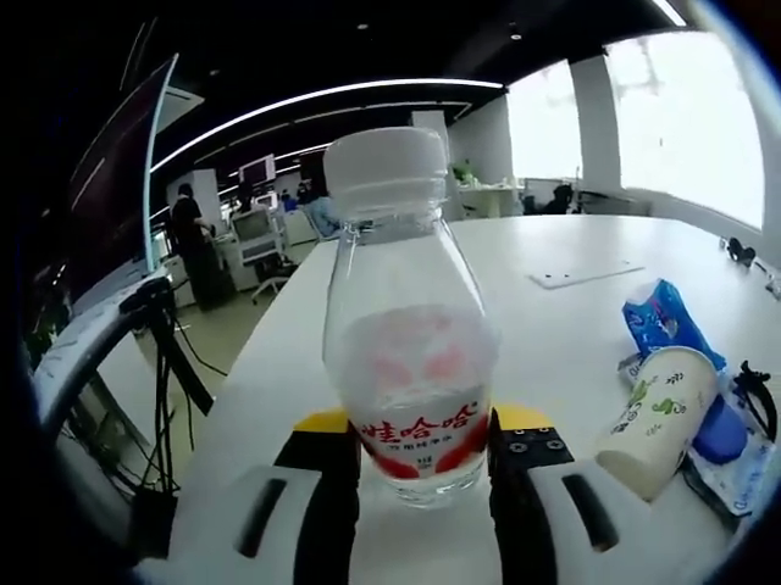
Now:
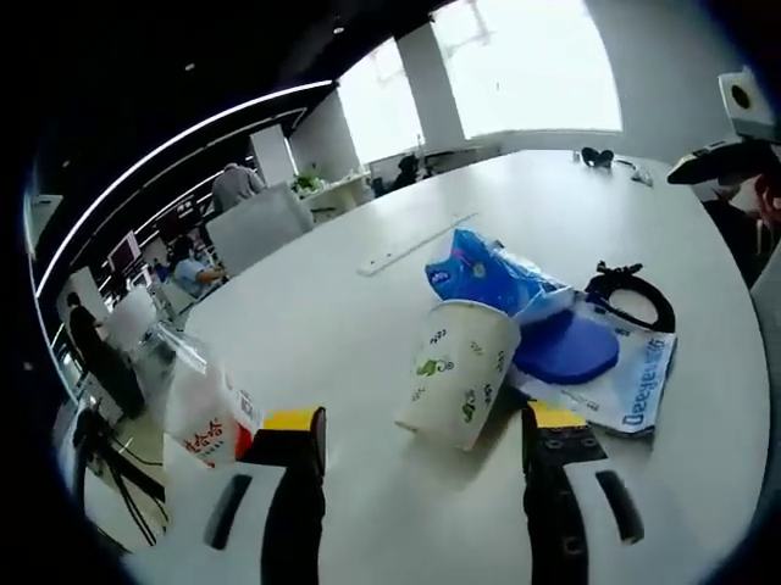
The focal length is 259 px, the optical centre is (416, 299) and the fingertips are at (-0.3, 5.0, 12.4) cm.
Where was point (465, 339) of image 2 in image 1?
[695, 389]
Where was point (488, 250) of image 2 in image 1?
[687, 311]
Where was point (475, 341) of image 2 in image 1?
[701, 393]
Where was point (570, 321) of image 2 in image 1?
[722, 405]
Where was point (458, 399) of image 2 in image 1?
[679, 444]
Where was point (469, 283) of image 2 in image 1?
[657, 335]
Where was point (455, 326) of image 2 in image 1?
[689, 373]
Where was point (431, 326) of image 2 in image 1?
[664, 366]
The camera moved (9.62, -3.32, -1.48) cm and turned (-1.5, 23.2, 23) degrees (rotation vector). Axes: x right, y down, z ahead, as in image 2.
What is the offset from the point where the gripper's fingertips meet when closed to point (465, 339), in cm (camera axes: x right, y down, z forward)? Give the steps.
In image 1: (695, 389)
Lens distortion: too large to triangulate
Estimated depth ≈ 14.5 cm
Right of the camera = (x - centre x) * depth / focal length = (465 - 416) * 14.5 / 259 = 2.7 cm
Down from the camera = (y - centre y) * depth / focal length = (339 - 299) * 14.5 / 259 = 2.2 cm
Offset = (right, down, depth) - fingertips = (2.7, 2.2, 14.5) - (-0.3, 5.0, 12.4) = (3.0, -2.8, 2.1) cm
Between the fingers? no
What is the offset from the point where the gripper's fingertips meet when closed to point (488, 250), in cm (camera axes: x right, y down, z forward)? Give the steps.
In image 1: (687, 311)
Lens distortion: too large to triangulate
Estimated depth ≈ 24.4 cm
Right of the camera ≈ 7.1 cm
Down from the camera ≈ -4.8 cm
Offset = (right, down, depth) - fingertips = (7.1, -4.8, 24.4) - (-0.3, 5.0, 12.4) = (7.4, -9.8, 12.0) cm
Between the fingers? no
